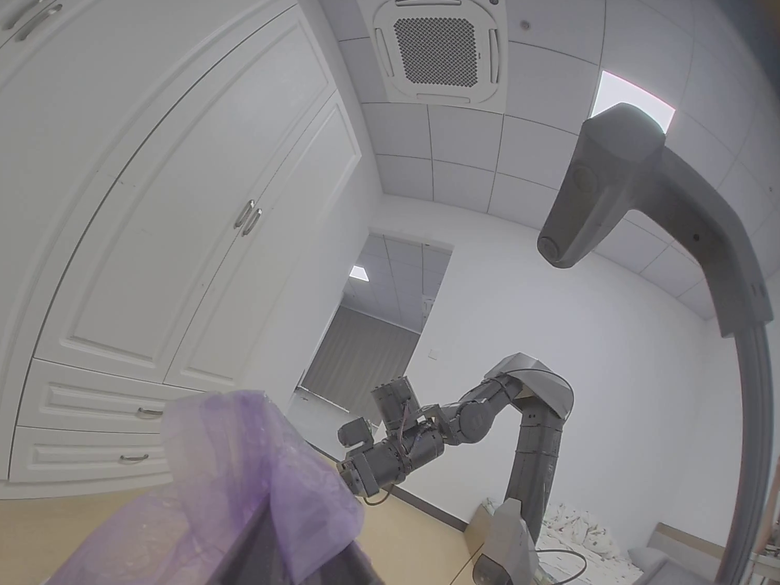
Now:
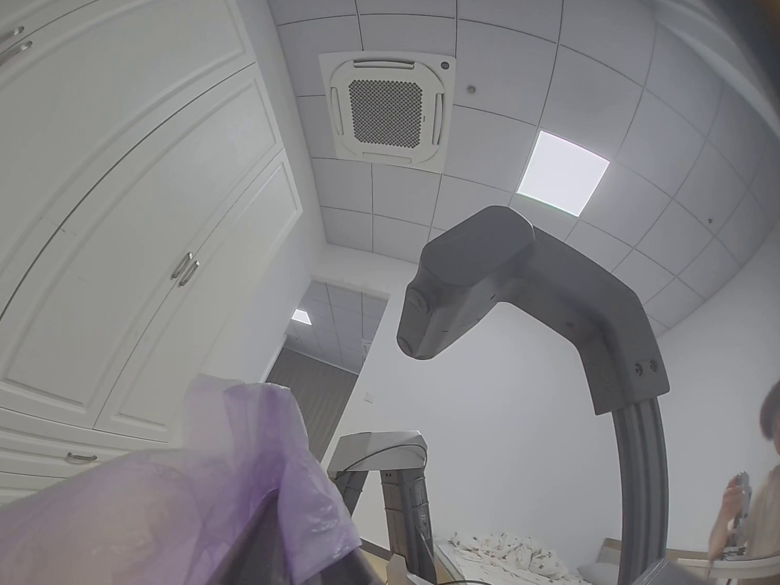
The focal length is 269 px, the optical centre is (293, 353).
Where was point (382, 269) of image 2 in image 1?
[444, 219]
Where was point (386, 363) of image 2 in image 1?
[449, 320]
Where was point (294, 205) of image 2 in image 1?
[352, 149]
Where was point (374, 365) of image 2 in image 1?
[437, 323]
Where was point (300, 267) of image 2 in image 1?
[358, 220]
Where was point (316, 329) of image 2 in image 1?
[374, 286]
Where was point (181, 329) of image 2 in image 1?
[247, 281]
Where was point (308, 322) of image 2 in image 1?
[366, 279]
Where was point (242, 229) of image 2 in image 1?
[302, 175]
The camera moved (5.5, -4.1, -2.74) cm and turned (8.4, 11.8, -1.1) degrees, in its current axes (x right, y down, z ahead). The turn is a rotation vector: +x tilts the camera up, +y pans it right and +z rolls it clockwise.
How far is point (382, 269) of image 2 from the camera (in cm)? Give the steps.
In image 1: (444, 219)
Lens distortion: too large to triangulate
Estimated depth ≈ 295.1 cm
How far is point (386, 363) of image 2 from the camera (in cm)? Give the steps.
In image 1: (449, 320)
Lens distortion: too large to triangulate
Estimated depth ≈ 255.4 cm
